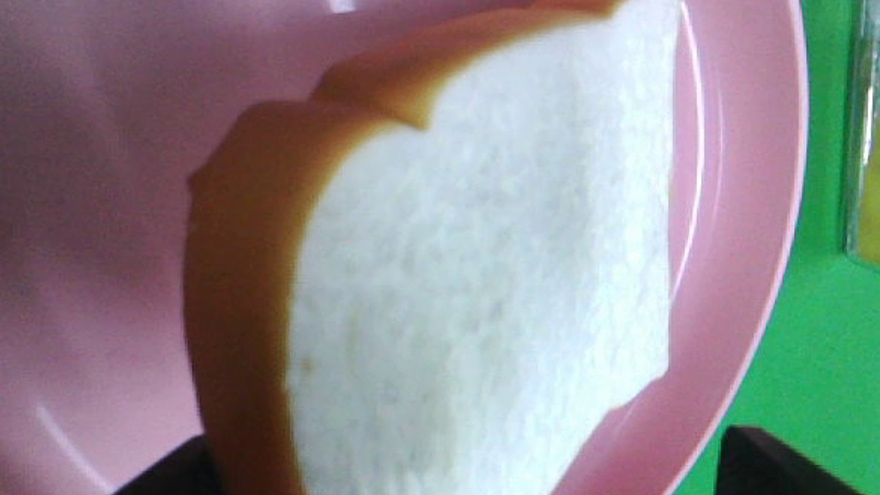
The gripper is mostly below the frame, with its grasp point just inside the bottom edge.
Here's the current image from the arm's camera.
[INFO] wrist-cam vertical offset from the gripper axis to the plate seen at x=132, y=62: Up: 2.5 inches
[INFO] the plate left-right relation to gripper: Left
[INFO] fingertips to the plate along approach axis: 1.2 inches
